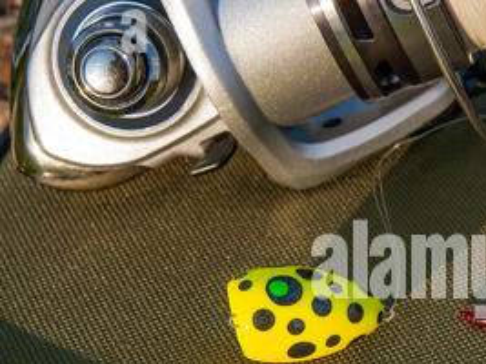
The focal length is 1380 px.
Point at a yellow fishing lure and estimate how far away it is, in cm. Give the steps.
Position in the image: (299, 313)
Endpoints: (232, 313), (383, 315)
Apparent size = √((383 − 232)² + (315 − 313)²) = 151 px
Real size ≈ 3.2 cm
Distance from the camera = focal length × real size / apparent size = 1380 × 3.2 / 151 = 29.2 cm
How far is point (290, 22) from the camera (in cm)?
30.3
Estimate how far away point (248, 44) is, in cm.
30.3
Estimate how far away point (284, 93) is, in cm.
31.1
